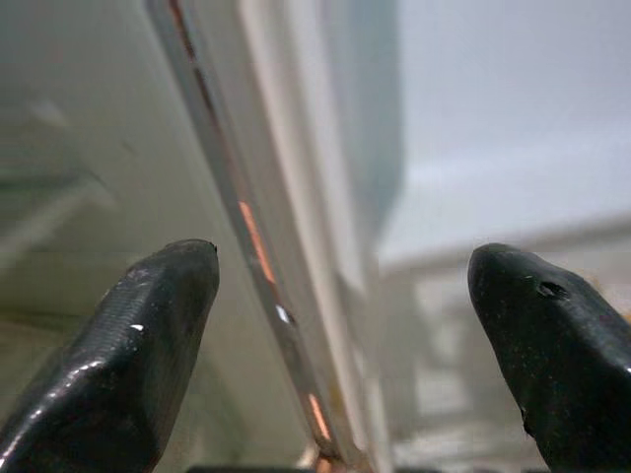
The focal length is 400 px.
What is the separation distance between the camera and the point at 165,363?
0.229 feet

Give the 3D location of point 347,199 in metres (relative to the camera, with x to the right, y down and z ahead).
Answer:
(0.013, -0.018, 0.189)

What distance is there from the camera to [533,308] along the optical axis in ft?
0.24

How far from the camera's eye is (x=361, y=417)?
0.30 m

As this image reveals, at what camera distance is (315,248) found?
19.8 cm

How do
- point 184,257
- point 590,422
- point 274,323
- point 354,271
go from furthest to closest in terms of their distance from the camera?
1. point 274,323
2. point 354,271
3. point 184,257
4. point 590,422

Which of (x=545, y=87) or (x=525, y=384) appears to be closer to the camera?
(x=525, y=384)

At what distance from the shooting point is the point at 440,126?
0.785 feet

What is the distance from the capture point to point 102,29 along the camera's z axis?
22.4cm

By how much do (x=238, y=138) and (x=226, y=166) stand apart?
0.03 meters

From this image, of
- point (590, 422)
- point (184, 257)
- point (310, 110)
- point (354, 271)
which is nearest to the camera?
point (590, 422)

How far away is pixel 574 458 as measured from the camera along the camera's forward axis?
2.62 inches

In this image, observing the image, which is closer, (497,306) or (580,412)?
(580,412)

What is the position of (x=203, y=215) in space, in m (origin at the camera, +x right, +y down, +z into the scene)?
(-0.088, -0.018, 0.305)

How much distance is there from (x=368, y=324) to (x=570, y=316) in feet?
0.60

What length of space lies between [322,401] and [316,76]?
0.37m

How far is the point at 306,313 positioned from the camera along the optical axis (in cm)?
33.7

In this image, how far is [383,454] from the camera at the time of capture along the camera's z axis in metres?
0.35

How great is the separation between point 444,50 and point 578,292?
0.615ft

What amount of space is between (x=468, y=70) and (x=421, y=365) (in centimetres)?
29.5

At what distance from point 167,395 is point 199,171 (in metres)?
0.23

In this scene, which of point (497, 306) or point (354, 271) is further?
point (354, 271)

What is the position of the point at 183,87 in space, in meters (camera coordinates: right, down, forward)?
(-0.082, -0.091, 0.240)
